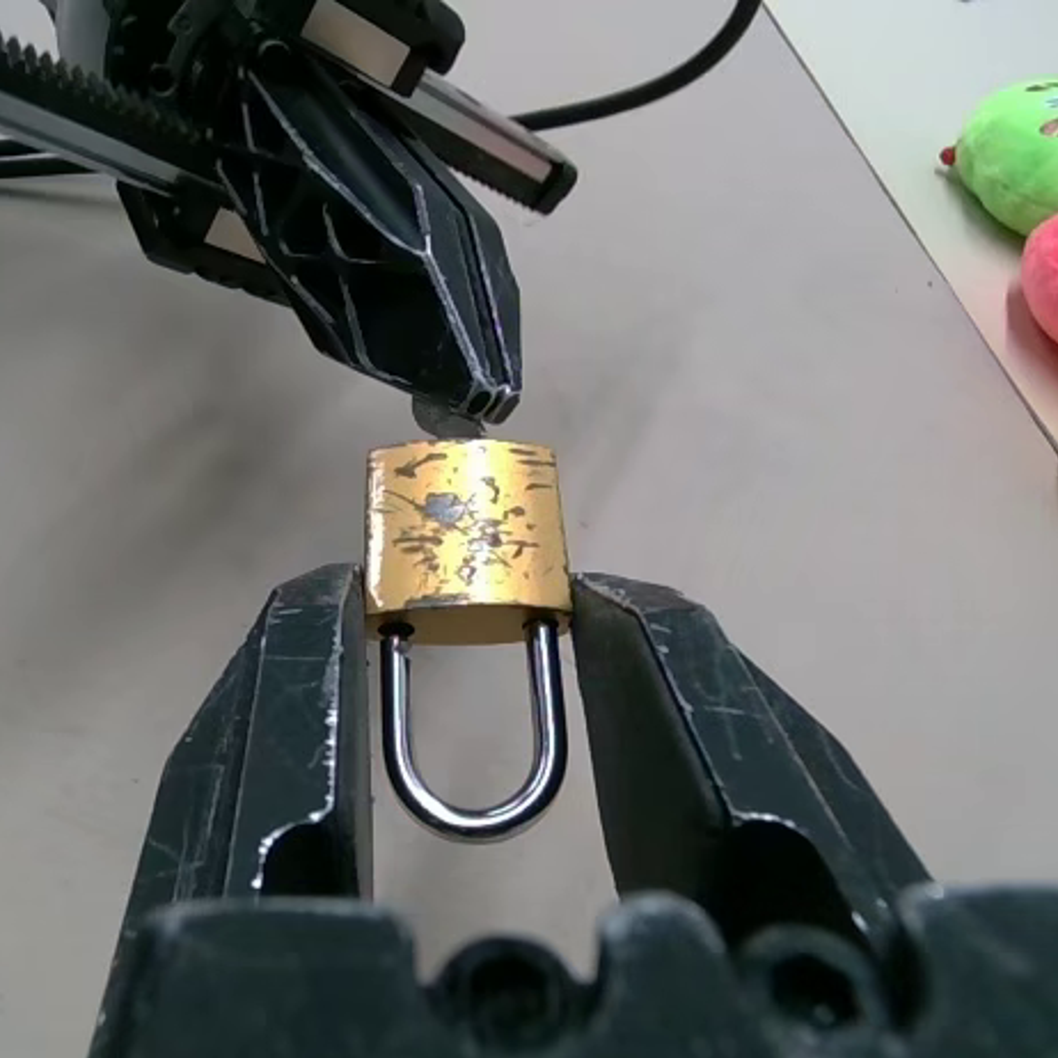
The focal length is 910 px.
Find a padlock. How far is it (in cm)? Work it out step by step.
Location: (466, 527)
Endpoints: (459, 439), (484, 839)
Size in pixels = √((484 − 459)² + (839 − 439)²) = 401 px
True size ≈ 4.7 cm
Depth = focal length × true size / size in pixels = 910 × 4.7 / 401 = 10.7 cm
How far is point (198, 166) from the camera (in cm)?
14.2
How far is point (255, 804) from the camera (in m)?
0.06
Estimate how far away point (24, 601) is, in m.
0.19
